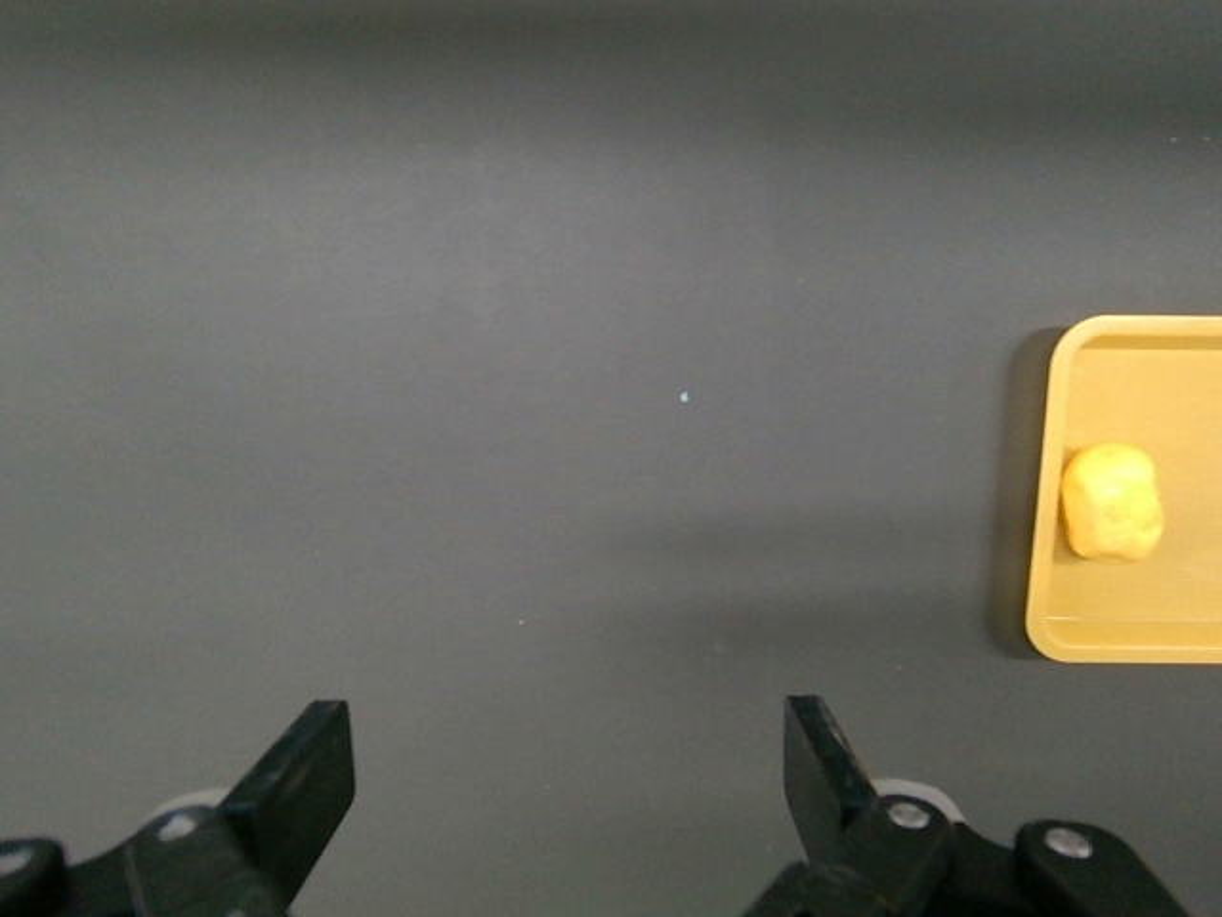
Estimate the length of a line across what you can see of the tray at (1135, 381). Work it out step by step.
Physical size ≈ 26.7 cm
Opposite edges: (1124, 316), (1124, 660)
Apparent size = 660 - 316 = 344 px
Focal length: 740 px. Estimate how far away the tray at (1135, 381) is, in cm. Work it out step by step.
Depth = focal length × physical size / apparent size = 740 × 26.7 / 344 = 57.4 cm
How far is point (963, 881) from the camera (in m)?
0.099
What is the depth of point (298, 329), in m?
0.560
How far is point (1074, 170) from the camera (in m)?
0.540
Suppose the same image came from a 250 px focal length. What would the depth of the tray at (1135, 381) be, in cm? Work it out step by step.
Depth = focal length × physical size / apparent size = 250 × 26.7 / 344 = 19.4 cm
